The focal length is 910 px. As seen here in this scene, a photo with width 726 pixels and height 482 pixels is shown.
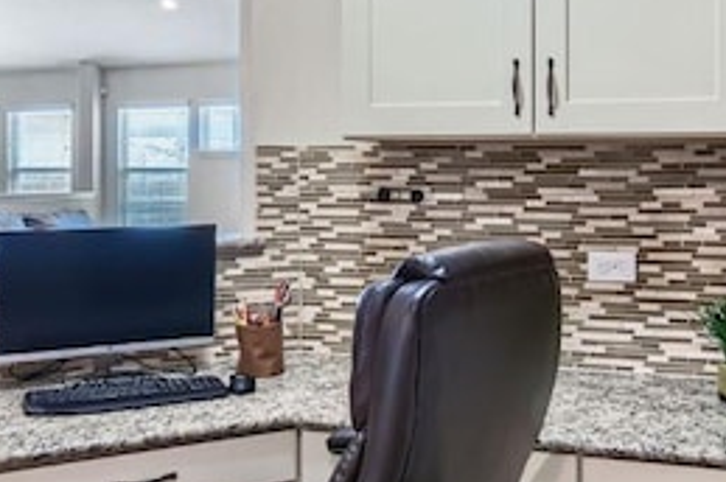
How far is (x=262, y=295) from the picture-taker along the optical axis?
2634 mm

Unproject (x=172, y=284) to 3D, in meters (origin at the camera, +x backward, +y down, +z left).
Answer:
(-2.38, 0.11, 0.50)

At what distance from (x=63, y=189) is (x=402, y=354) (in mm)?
9251

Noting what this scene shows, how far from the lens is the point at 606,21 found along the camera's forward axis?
6.86ft

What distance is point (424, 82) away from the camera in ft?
7.40

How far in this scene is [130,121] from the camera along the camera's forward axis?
972cm

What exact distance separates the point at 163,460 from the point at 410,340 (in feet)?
3.01

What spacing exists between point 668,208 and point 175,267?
130 cm

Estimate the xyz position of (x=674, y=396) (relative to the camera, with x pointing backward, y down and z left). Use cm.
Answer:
(-221, 37, -75)

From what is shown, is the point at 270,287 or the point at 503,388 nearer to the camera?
the point at 503,388

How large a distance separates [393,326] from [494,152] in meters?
1.31

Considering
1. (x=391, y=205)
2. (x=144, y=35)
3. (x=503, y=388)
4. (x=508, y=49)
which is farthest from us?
(x=144, y=35)

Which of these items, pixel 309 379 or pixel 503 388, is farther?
pixel 309 379

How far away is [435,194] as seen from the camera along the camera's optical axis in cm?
255

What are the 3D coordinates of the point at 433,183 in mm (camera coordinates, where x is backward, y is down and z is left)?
(-2556, -166, -198)

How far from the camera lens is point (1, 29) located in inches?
310

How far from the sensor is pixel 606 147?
240 cm

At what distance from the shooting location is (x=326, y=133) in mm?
2627

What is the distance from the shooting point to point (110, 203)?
988 centimetres

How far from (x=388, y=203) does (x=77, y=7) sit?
5512 millimetres

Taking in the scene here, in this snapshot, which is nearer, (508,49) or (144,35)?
(508,49)

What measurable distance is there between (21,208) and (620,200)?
26.4 ft

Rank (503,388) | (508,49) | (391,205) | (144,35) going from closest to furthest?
(503,388) → (508,49) → (391,205) → (144,35)
